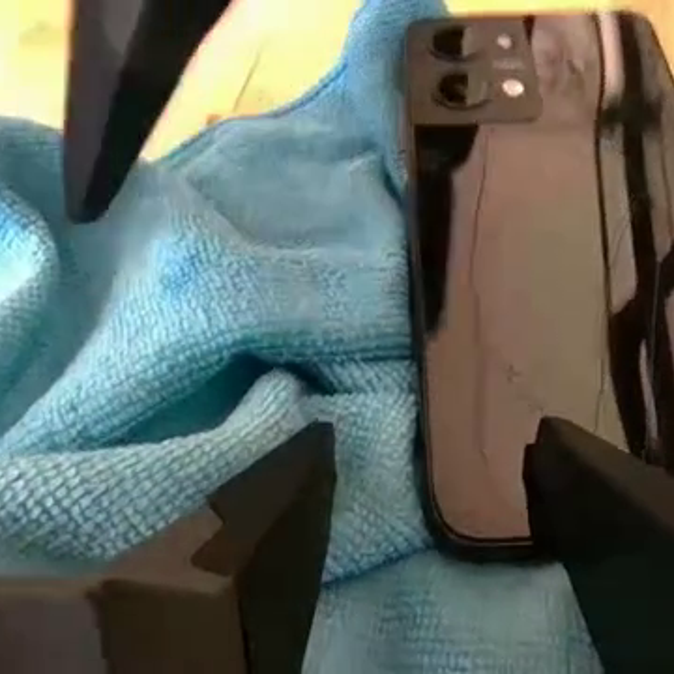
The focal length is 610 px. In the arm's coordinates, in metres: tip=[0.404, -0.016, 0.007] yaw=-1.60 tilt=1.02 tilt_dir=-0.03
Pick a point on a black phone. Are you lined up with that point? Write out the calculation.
Black phone: at (585, 281)
Going straight down, the gripper lands at: (438, 455)
Error right in the picture ≈ 0.032 m
Error up in the picture ≈ 0.037 m
Picture right, in the arm's axes = (cos(yaw), sin(yaw)) = (cos(-1.60), sin(-1.60)) = (-0.029, -1.000)
Picture up, in the arm's axes = (-sin(yaw), cos(yaw)) = (1.000, -0.029)
Move = error right * picture right + error up * picture up = 0.032 * (-0.029, -1.000) + 0.037 * (1.000, -0.029) = (0.036, -0.033) m
Target = tip + move = (0.404, -0.016) + (0.036, -0.033) = (0.440, -0.049) m
Distance to move = sqrt(0.036^2 + (-0.033)^2) = 0.049 m
Lined up (within 0.02 m)? 0.049 >= 0.02, so no
